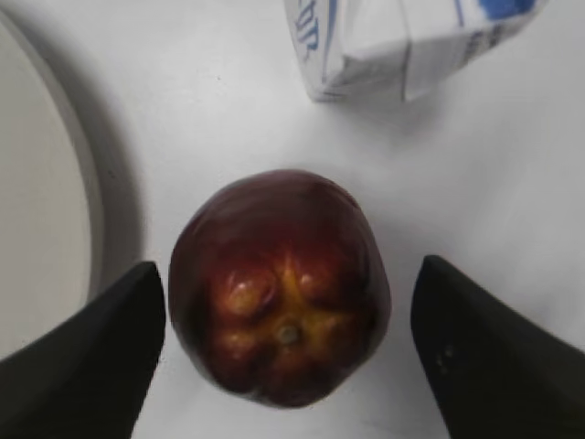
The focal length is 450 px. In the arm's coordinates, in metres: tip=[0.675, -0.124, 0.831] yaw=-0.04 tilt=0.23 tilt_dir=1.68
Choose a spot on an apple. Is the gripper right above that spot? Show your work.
Apple: pixel (278, 283)
Going straight down, the gripper lands at: (290, 297)
Offset right in the picture ~ -0.002 m
Offset up in the picture ~ 0.014 m
Picture right, in the arm's axes = (cos(yaw), sin(yaw)) = (cos(-0.04), sin(-0.04)) = (0.999, -0.040)
Picture up, in the arm's axes = (-sin(yaw), cos(yaw)) = (0.040, 0.999)
Move = offset right * picture right + offset up * picture up = -0.002 * (0.999, -0.040) + 0.014 * (0.040, 0.999) = (-0.001, 0.014) m
Target = tip + move = (0.675, -0.124) + (-0.001, 0.014) = (0.674, -0.110) m
Distance to move = sqrt((-0.001)**2 + 0.014**2) = 0.014 m
Lined up (within 0.02 m)? 0.014 < 0.02, so yes
